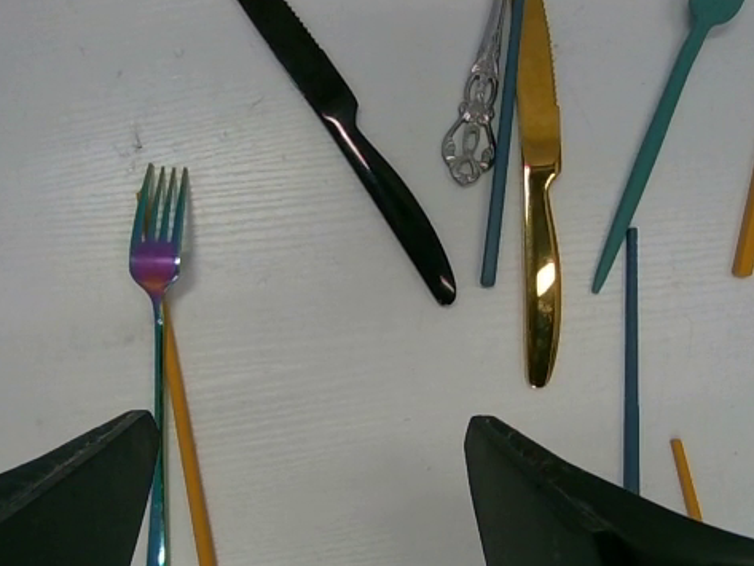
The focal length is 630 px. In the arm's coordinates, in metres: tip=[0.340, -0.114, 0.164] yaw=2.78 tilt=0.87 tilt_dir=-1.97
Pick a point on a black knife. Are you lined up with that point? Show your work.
Black knife: at (327, 91)
Where the gripper would land if it went straight down: (310, 387)
Gap right in the image ≈ 0.007 m
Gap up in the image ≈ 0.137 m
Image right, in the arm's axes = (cos(yaw), sin(yaw)) = (cos(2.78), sin(2.78)) = (-0.935, 0.354)
Image up, in the arm's axes = (-sin(yaw), cos(yaw)) = (-0.354, -0.935)
Move = gap right × image right + gap up × image up = 0.007 × (-0.935, 0.354) + 0.137 × (-0.354, -0.935) = (-0.055, -0.126) m
Goal = tip + move = (0.340, -0.114) + (-0.055, -0.126) = (0.285, -0.240) m
Distance to move = √((-0.055)² + (-0.126)²) = 0.137 m
Lined up (within 0.02 m)? 0.137 ≥ 0.02, so no
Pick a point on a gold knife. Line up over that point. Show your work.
Gold knife: at (536, 78)
Where the gripper would land if it went straight down: (310, 387)
Gap right in the image ≈ 0.105 m
Gap up in the image ≈ 0.144 m
Image right, in the arm's axes = (cos(yaw), sin(yaw)) = (cos(2.78), sin(2.78)) = (-0.935, 0.354)
Image up, in the arm's axes = (-sin(yaw), cos(yaw)) = (-0.354, -0.935)
Move = gap right × image right + gap up × image up = 0.105 × (-0.935, 0.354) + 0.144 × (-0.354, -0.935) = (-0.149, -0.097) m
Goal = tip + move = (0.340, -0.114) + (-0.149, -0.097) = (0.191, -0.211) m
Distance to move = √((-0.149)² + (-0.097)²) = 0.178 m
Lined up before moving (within 0.02 m)? 0.178 ≥ 0.02, so no
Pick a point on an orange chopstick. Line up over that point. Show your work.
Orange chopstick: at (748, 243)
Where the gripper would land if it went straight down: (310, 387)
Gap right in the image ≈ 0.207 m
Gap up in the image ≈ 0.069 m
Image right, in the arm's axes = (cos(yaw), sin(yaw)) = (cos(2.78), sin(2.78)) = (-0.935, 0.354)
Image up, in the arm's axes = (-sin(yaw), cos(yaw)) = (-0.354, -0.935)
Move = gap right × image right + gap up × image up = 0.207 × (-0.935, 0.354) + 0.069 × (-0.354, -0.935) = (-0.218, 0.009) m
Goal = tip + move = (0.340, -0.114) + (-0.218, 0.009) = (0.122, -0.105) m
Distance to move = √((-0.218)² + 0.009²) = 0.218 m
Lined up before moving (within 0.02 m)? 0.218 ≥ 0.02, so no
